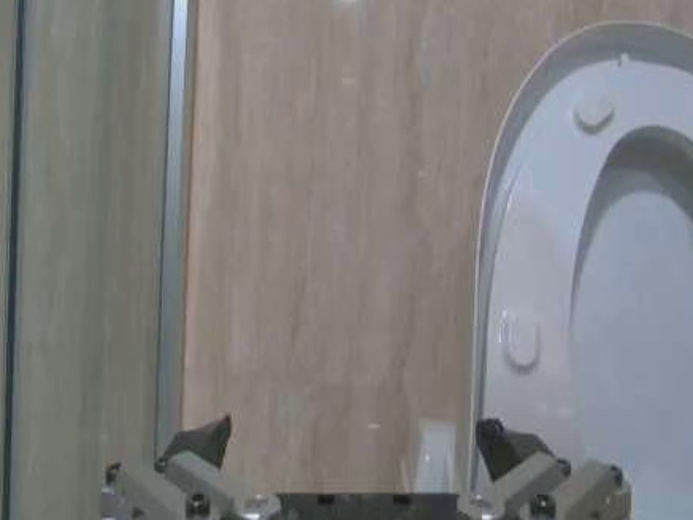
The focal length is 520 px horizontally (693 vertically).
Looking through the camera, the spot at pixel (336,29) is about 852 mm away.
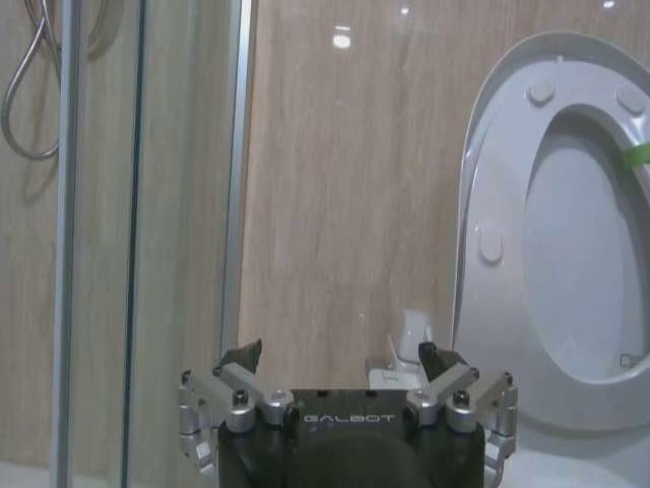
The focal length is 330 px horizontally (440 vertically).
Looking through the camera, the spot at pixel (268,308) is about 789 mm away.
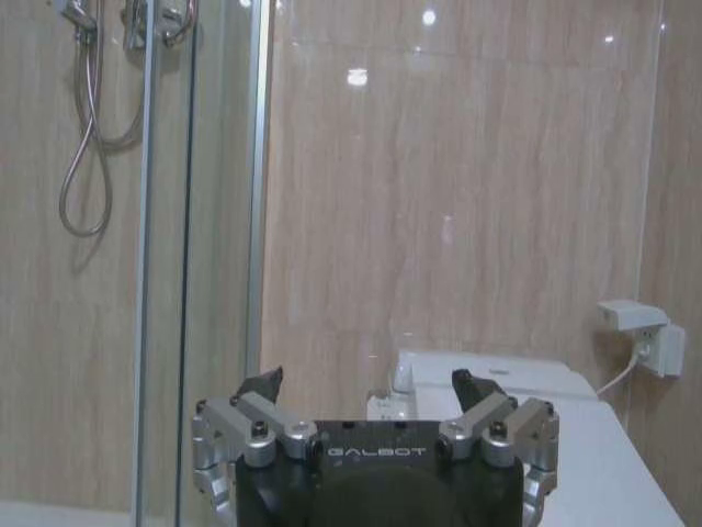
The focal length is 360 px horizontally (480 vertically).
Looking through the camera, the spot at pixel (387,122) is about 1012 mm away.
